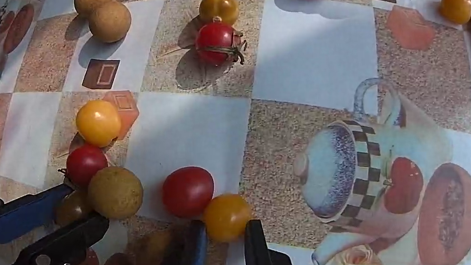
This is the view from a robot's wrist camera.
Q: Suppose a straight sweep across the picture passes the orange-yellow tomato at [226, 214] and then the brown fruit at [109, 21]. Does it end on the left or right side?
A: right B: left
A: B
Q: Placing cropped thumbnails of the yellow tomato at [221, 4] and the brown fruit at [109, 21] side by side in their original left-to-right order, which would be at the right end, the yellow tomato at [221, 4] or the brown fruit at [109, 21]?
A: the brown fruit B: the yellow tomato
A: B
